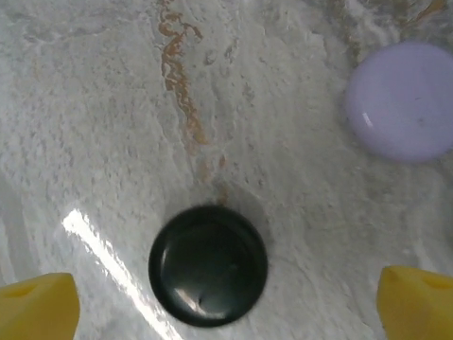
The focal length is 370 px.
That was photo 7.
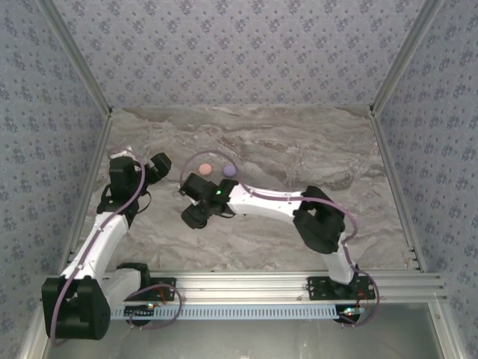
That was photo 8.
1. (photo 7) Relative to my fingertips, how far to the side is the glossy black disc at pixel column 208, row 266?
Just about 0.3 inches left.
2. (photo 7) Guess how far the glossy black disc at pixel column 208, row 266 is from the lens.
Roughly 5.7 inches from the viewpoint.
